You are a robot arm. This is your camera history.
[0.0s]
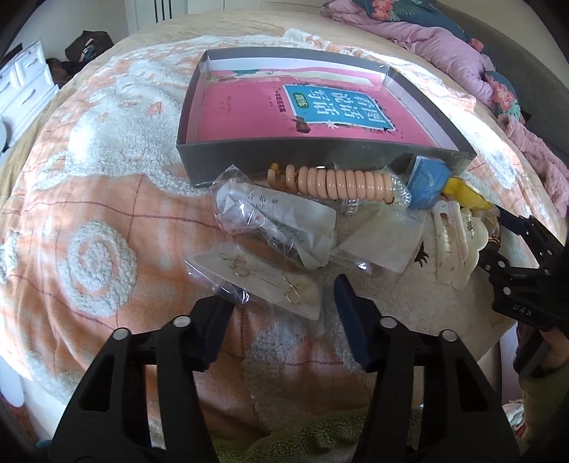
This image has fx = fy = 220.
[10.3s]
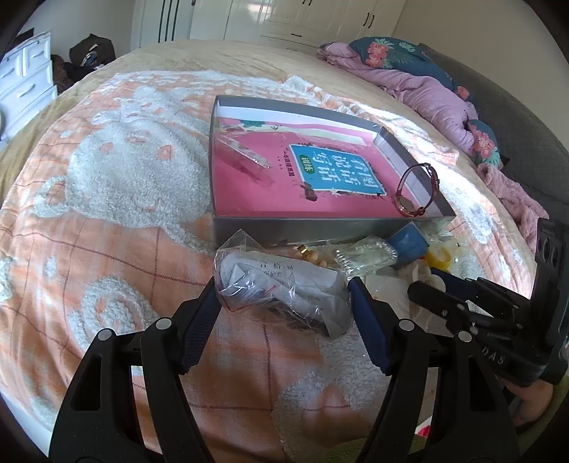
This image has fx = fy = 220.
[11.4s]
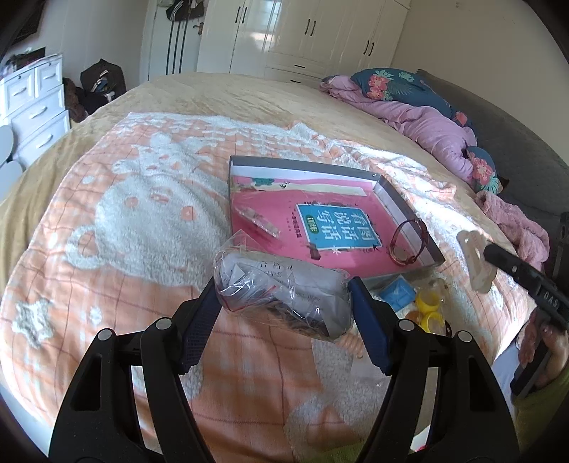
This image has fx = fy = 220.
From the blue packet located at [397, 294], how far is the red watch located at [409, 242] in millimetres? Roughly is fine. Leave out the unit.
166
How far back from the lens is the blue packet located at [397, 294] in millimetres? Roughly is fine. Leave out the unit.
213
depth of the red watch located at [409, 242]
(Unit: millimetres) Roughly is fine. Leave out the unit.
341
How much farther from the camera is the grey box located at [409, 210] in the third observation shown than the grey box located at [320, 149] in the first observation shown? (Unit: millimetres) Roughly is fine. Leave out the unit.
208
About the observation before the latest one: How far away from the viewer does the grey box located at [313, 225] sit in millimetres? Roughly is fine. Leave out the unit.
160
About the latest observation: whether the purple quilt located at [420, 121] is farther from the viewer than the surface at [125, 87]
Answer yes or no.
No.
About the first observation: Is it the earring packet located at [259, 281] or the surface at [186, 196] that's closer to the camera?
earring packet located at [259, 281]
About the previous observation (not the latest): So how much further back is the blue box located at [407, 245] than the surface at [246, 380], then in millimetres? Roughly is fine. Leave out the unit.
73
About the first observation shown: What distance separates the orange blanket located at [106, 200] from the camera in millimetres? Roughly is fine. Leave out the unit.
124
